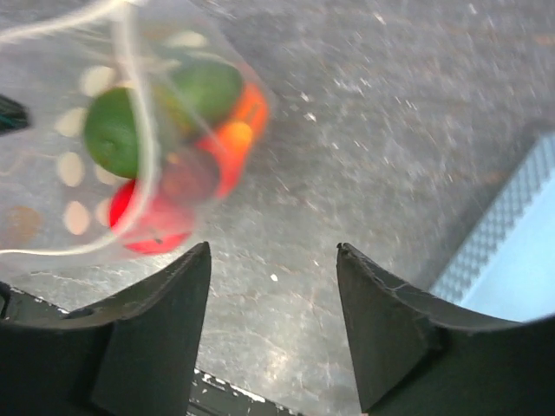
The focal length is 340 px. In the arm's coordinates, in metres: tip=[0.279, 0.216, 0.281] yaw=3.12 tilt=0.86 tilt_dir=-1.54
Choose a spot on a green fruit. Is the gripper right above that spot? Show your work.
Green fruit: pixel (110, 132)
Going straight down, the gripper lands at: (288, 217)
Offset right in the picture ≈ -0.137 m
Offset up in the picture ≈ 0.074 m
Picture right, in the arm's axes = (cos(yaw), sin(yaw)) = (cos(3.12), sin(3.12)) = (-1.000, 0.022)
Picture up, in the arm's axes = (-sin(yaw), cos(yaw)) = (-0.022, -1.000)
Move = offset right * picture right + offset up * picture up = -0.137 * (-1.000, 0.022) + 0.074 * (-0.022, -1.000) = (0.135, -0.077) m
Target = tip + move = (0.279, 0.216) + (0.135, -0.077) = (0.414, 0.139) m
Length of the move = sqrt(0.135^2 + (-0.077)^2) = 0.155 m
Lined up (within 0.02 m)? 0.155 >= 0.02, so no
